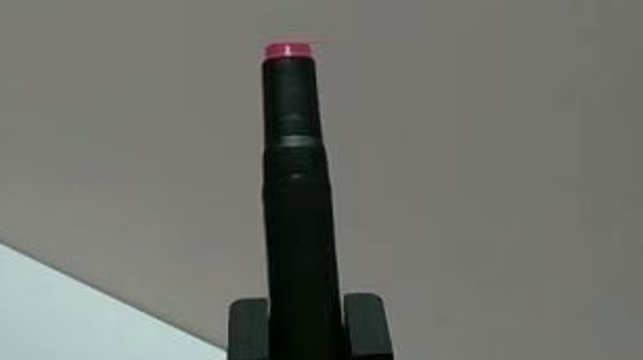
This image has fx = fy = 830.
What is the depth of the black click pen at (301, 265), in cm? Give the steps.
Physical span ≈ 1.2 cm
Endpoints: (269, 268), (336, 263)
Span in pixels = √((336 - 269)² + (268 - 263)²) = 67 px
Depth = focal length · physical span / span in pixels = 830 · 1.2 / 67 = 14.9 cm
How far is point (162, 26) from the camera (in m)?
0.559
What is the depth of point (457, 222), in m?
0.464
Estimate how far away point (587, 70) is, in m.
0.419
